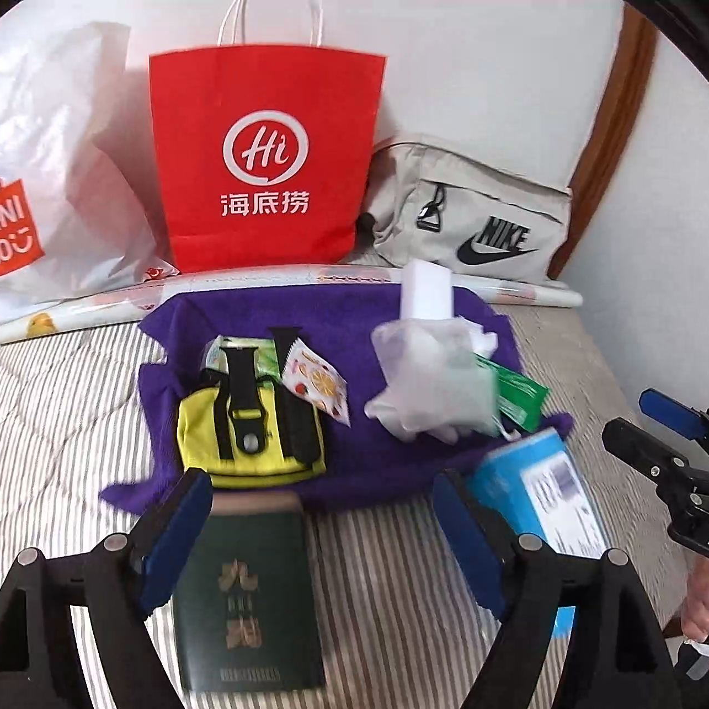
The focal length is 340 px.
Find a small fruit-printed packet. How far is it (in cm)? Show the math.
Position in the image: (317, 383)
Edges: (286, 358), (348, 410)
Size in the image = √((348 - 286)² + (410 - 358)²) = 81 px
Physical size ≈ 6.5 cm
Depth = focal length · physical size / size in the image = 340 · 6.5 / 81 = 27.3 cm
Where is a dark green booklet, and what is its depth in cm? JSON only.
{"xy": [248, 596], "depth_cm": 14.9}
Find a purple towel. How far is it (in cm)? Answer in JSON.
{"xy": [196, 331], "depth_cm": 29.9}
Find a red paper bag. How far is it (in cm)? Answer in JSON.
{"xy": [262, 160], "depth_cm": 28.5}
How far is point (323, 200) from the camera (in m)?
0.338
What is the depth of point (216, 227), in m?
0.339
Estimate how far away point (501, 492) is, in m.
0.211
